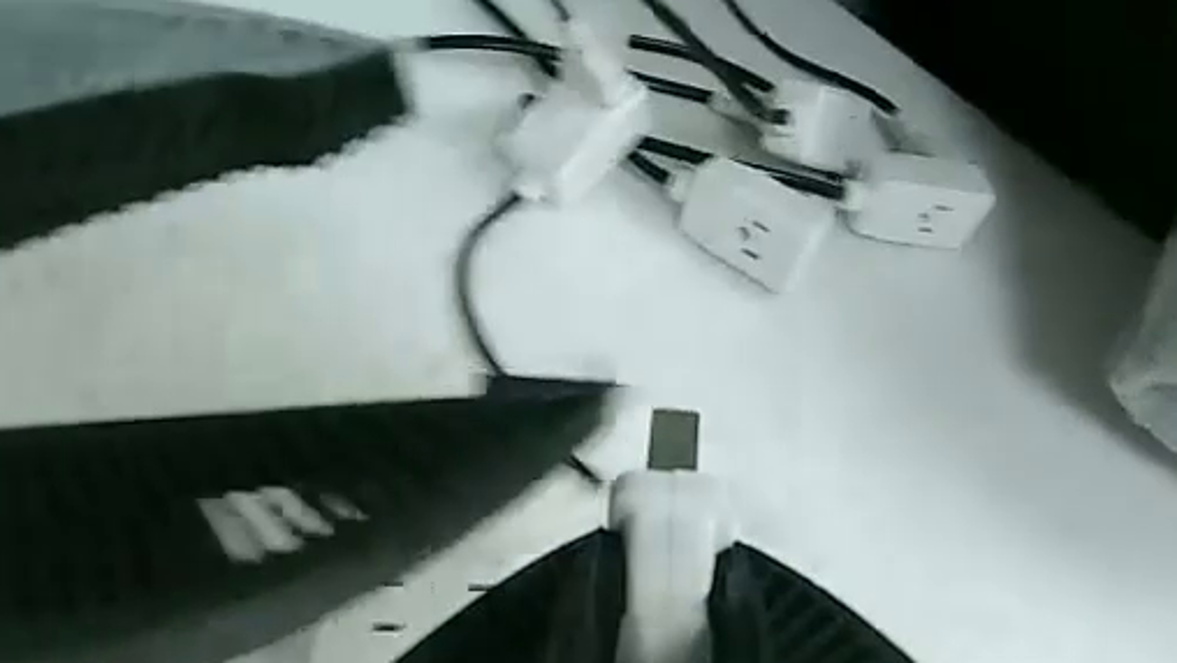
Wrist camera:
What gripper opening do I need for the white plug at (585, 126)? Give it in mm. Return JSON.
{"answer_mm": 38}
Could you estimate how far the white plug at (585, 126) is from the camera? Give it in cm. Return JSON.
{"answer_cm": 36.5}
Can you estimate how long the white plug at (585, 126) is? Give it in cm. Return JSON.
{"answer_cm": 5.7}
